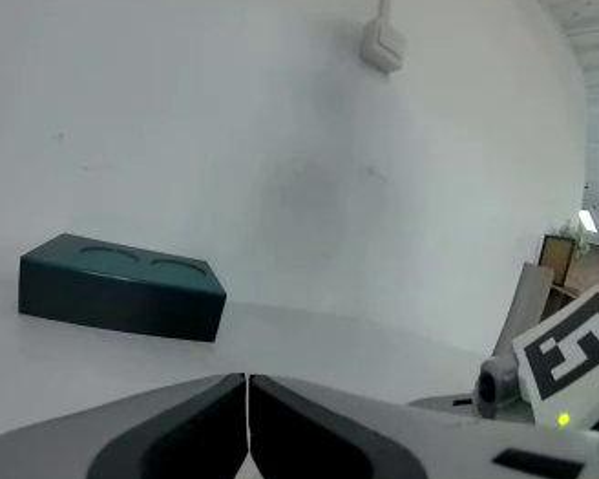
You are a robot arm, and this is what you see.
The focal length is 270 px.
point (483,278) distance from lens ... 34.3 inches.
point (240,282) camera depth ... 18.9 inches.
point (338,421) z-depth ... 2.8 inches.
